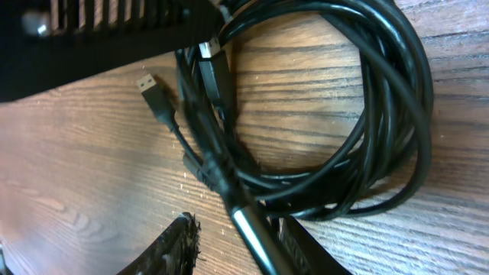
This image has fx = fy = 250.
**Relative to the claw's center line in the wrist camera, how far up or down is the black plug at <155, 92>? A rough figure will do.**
That's 3 centimeters up, gripper frame.

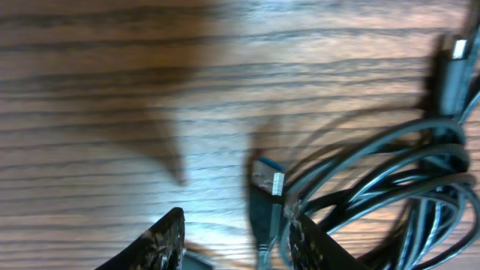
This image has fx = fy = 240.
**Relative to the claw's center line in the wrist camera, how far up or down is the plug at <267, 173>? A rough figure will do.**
That's 1 centimeter up, gripper frame.

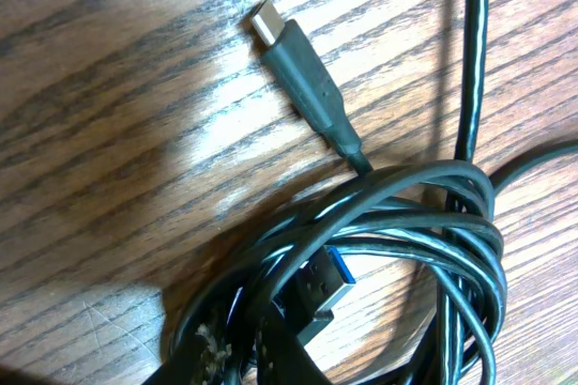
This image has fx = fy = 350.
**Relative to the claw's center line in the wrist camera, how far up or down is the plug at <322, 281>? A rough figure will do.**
That's 1 centimeter up, gripper frame.

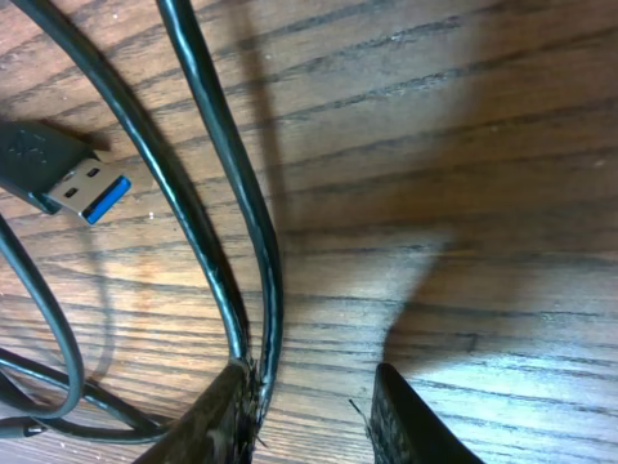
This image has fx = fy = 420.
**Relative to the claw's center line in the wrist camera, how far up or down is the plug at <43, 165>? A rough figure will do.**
That's 5 centimeters up, gripper frame.

